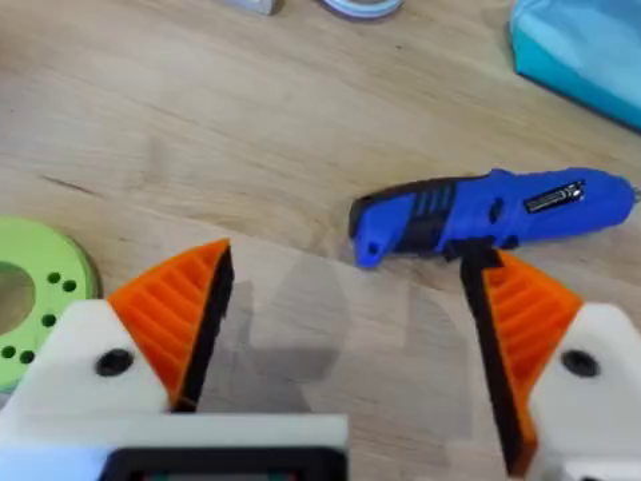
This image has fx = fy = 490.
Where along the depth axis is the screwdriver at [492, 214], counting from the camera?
Approximately 11.5 inches.
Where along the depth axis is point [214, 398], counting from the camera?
Approximately 10.7 inches.
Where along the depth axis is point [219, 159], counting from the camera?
Approximately 12.3 inches.
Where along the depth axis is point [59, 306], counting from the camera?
Approximately 9.9 inches.
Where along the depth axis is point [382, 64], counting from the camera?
Approximately 14.2 inches.
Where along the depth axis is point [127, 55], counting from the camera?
Approximately 12.6 inches.
